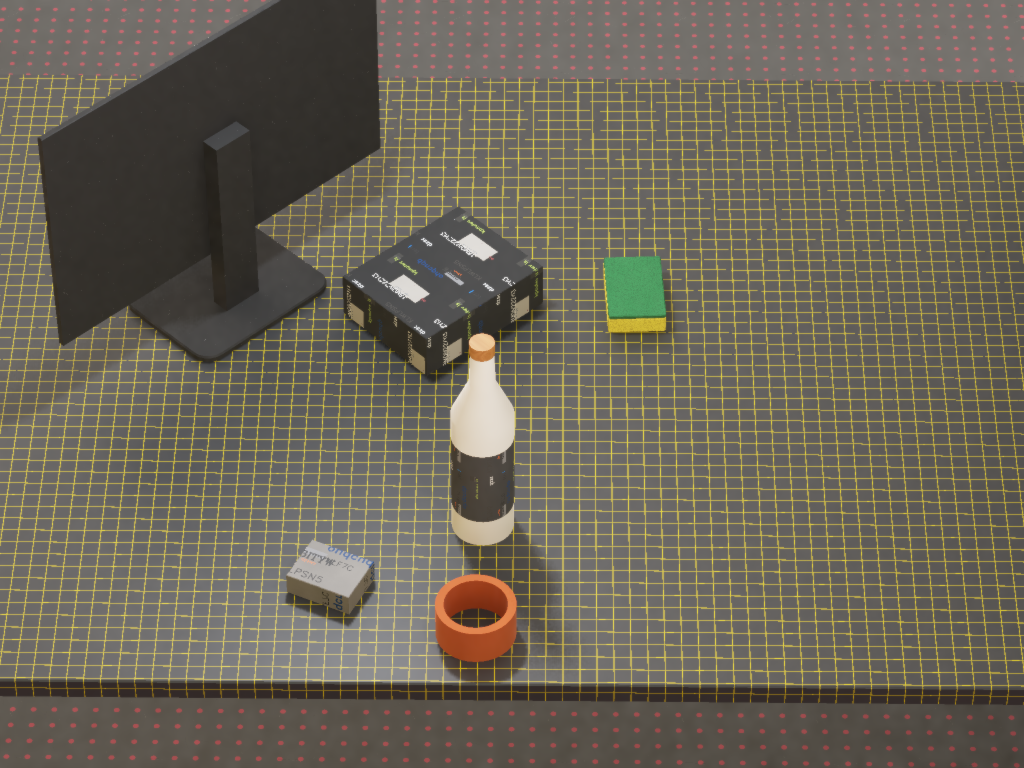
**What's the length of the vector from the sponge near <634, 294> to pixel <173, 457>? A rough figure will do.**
2 feet.

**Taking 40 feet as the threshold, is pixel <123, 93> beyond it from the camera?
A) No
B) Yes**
A

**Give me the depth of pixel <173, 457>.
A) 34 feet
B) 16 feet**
B

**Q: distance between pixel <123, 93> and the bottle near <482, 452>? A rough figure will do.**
2 feet.

